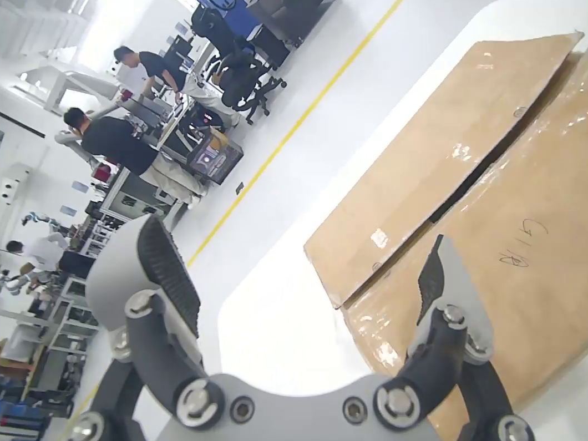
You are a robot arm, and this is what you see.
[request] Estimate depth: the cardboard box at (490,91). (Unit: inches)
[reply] 9.8 in
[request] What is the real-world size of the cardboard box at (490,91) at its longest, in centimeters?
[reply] 32.1 cm
